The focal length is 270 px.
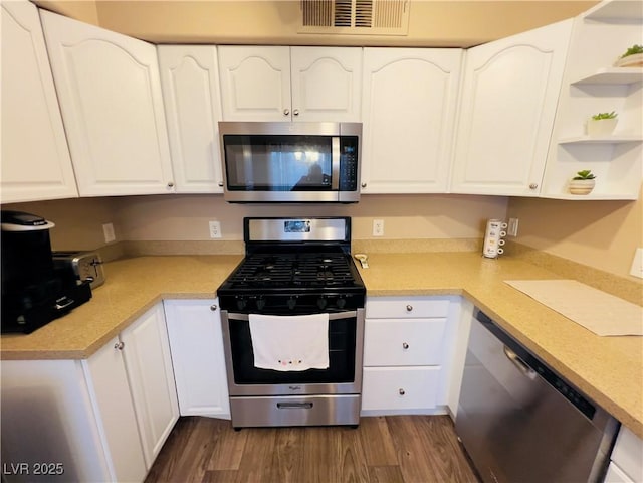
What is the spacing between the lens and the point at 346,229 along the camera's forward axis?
1.83 metres

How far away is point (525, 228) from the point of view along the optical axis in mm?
1761

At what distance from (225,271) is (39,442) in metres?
0.97

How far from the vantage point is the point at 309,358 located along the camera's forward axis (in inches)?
54.4

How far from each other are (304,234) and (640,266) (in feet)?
5.41

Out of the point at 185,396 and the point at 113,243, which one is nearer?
the point at 185,396

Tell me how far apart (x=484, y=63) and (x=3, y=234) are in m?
2.21

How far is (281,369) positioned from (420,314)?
0.80 metres

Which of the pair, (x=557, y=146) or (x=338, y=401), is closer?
(x=557, y=146)

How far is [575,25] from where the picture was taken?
1.15 meters

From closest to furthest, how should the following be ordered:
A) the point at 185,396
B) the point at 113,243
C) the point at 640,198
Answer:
the point at 640,198
the point at 185,396
the point at 113,243

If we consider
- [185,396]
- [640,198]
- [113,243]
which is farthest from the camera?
[113,243]

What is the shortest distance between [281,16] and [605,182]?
1.78 m

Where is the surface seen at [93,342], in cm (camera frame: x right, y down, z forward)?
(-79, 35, 93)

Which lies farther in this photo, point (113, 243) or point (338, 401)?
point (113, 243)

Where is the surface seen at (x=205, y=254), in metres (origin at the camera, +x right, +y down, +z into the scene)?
(-0.85, 0.09, 1.96)

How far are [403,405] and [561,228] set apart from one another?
1.37 metres

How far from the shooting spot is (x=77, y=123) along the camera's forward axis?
4.06 feet

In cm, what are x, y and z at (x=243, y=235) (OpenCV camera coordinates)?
(-56, -4, 191)

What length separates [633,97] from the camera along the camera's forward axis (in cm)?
118

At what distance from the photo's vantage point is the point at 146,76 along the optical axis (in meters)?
1.40

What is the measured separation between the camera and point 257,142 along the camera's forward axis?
141 cm

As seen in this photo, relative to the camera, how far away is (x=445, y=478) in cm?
136
